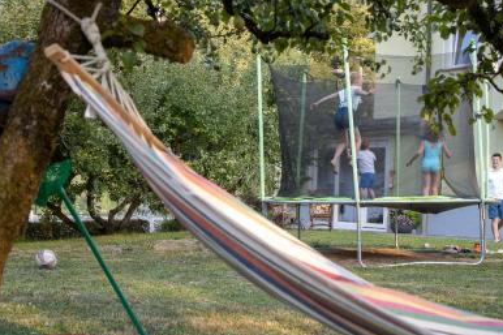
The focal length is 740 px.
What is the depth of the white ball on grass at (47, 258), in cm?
785.5
